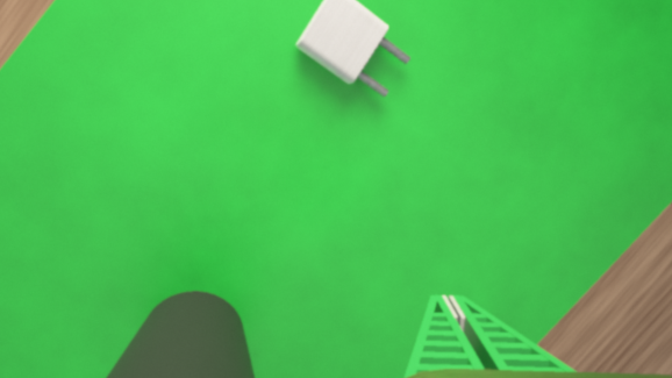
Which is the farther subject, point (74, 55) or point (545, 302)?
point (545, 302)

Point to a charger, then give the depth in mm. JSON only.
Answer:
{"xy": [347, 38], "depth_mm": 210}

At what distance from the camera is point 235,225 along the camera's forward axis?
233 mm

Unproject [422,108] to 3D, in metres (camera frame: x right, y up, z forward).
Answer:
(0.045, 0.042, 0.239)

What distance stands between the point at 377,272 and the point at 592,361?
6.59 inches

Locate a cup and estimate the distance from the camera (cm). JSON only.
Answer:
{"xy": [185, 356], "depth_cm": 16.8}

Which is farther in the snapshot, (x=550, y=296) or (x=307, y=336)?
(x=550, y=296)

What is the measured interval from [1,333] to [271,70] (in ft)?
0.615

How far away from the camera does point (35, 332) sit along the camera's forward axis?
0.226 m

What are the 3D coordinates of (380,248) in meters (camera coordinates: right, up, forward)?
(0.025, -0.033, 0.253)

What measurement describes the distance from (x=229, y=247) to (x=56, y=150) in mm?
93

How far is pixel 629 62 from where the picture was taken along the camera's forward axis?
25.6 centimetres

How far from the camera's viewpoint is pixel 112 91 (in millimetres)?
208

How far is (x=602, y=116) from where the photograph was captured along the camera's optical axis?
261 millimetres

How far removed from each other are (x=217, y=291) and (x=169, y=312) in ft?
0.108

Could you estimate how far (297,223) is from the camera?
24.0 centimetres

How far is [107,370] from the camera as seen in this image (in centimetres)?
23.8

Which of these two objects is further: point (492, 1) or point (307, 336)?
point (307, 336)

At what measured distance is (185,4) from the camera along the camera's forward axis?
20.5 cm
